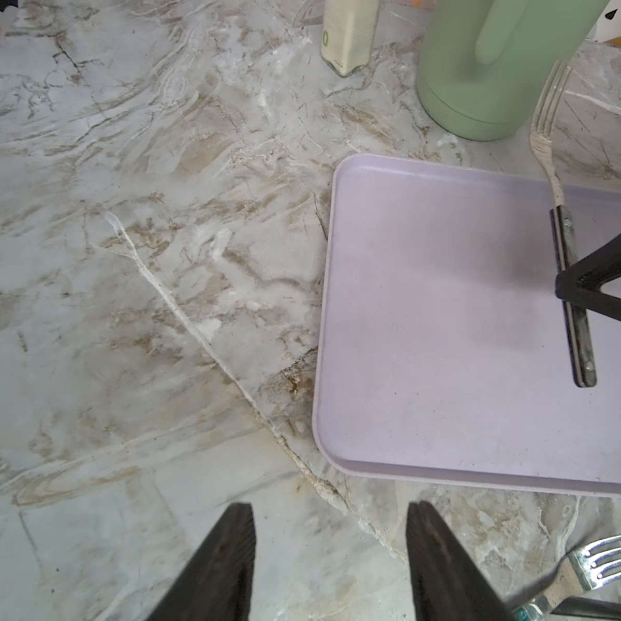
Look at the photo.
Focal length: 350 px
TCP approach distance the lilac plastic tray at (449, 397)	15.3cm
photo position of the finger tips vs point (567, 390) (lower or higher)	lower
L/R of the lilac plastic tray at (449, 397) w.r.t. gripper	right
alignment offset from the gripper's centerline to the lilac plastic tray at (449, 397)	right 8.8cm / down 8.6cm
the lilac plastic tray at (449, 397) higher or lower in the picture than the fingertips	higher
